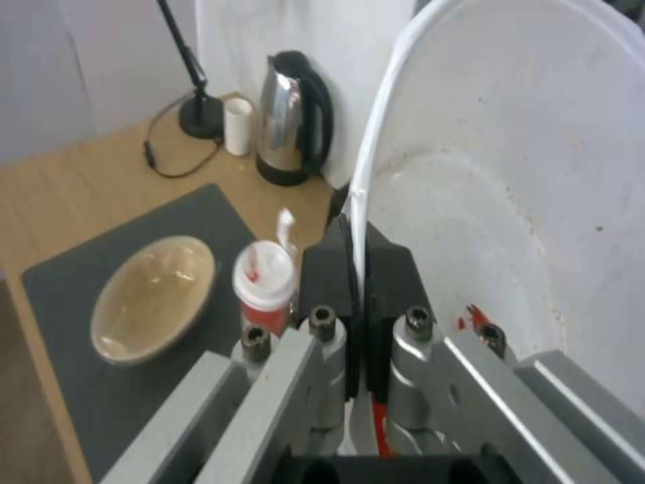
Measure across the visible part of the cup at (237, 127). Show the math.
True size ≈ 6.7 cm
Opposite edges: (224, 127), (250, 127)
Apparent size = 250 - 224 = 26 px
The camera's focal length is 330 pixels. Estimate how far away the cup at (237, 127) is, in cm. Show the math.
Distance = focal length × true size / apparent size = 330 × 6.7 / 26 = 85.0 cm
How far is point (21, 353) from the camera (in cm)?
125.8
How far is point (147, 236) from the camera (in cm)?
68.8
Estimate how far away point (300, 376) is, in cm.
7.3
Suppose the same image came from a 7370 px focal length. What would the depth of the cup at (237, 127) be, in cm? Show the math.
Distance = focal length × true size / apparent size = 7370 × 6.7 / 26 = 1899.2 cm
